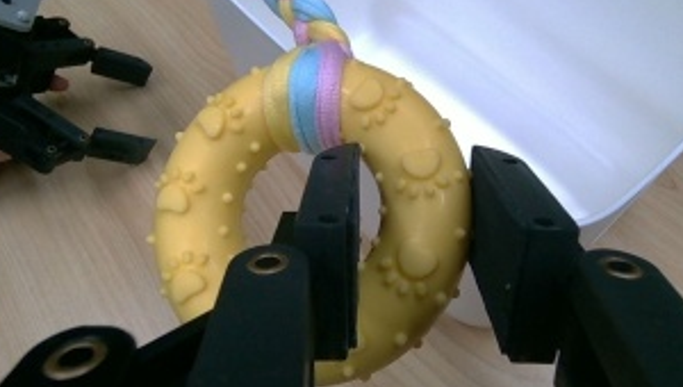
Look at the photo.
Which has more distance from the camera: the surface at (383,258) or the surface at (474,3)?
That would be the surface at (474,3).
What's the camera depth reading for the surface at (668,44) in inches?
Approximately 9.8 inches.
I want to know how far the surface at (108,258) is from the camera. Give it in inches.
Looks like 13.0 inches.
Can you tell how far the surface at (112,94) is from the camera in inches?
The camera is 15.9 inches from the surface at (112,94).
